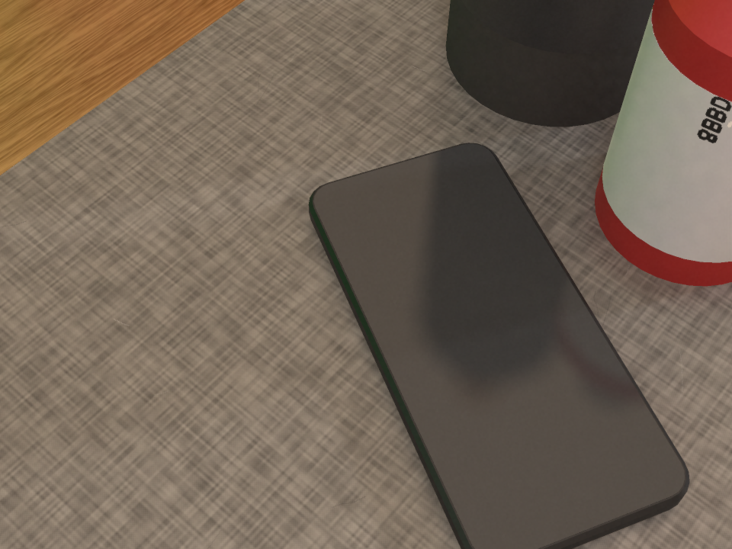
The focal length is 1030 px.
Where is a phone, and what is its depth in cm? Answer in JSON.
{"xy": [494, 355], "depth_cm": 34.8}
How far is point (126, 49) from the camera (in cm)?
158.8
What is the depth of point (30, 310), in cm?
36.5
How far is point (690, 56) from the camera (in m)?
0.30
